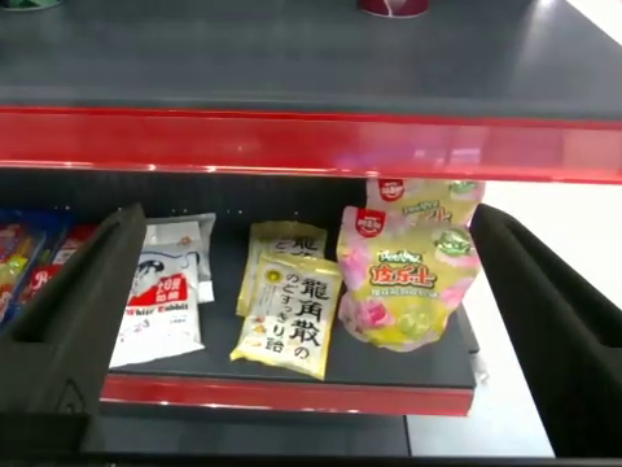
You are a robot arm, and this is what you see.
How far from the camera would you say the point at (x=547, y=68) is?
Answer: Depth: 32.2 cm.
depth check: the point at (x=539, y=169) vs the point at (x=441, y=236), which is farther
Answer: That's the point at (x=441, y=236).
What's the depth of the point at (x=226, y=191) in this frame?
Answer: 70.9 cm from the camera.
